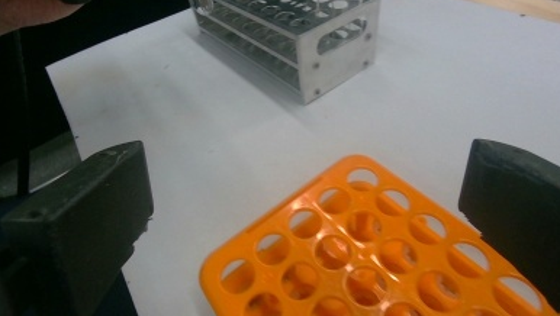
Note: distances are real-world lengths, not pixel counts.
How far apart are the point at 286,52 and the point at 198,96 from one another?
11.6 cm

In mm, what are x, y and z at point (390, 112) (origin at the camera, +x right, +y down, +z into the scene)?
(104, -43, 293)

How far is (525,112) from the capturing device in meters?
0.268

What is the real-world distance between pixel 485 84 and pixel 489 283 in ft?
0.749

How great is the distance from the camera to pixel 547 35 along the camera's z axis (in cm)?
33.6

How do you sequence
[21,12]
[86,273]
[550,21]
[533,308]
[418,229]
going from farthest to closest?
[550,21] → [21,12] → [418,229] → [533,308] → [86,273]

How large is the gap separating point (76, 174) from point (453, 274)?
0.505 ft

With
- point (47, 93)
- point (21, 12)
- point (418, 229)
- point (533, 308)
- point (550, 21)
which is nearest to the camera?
point (533, 308)

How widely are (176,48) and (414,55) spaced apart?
0.311 metres

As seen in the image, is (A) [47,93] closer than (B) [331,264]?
No

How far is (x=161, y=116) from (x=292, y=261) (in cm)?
24.4

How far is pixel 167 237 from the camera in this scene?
239mm

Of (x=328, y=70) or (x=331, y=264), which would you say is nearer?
(x=331, y=264)

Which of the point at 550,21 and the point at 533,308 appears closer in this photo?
the point at 533,308

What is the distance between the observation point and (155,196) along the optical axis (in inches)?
10.52

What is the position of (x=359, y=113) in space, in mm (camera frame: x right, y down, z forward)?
(75, -42, 298)

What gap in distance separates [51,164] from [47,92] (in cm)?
28.1

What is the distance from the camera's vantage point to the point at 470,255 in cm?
15.3

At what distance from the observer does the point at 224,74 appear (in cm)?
37.7

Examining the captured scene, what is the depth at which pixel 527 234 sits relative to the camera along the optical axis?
6.8 cm

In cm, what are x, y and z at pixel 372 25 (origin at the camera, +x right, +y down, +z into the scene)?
(9.2, -13.3, 31.1)

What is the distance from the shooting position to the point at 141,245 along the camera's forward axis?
0.237 metres

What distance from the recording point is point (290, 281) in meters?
0.158
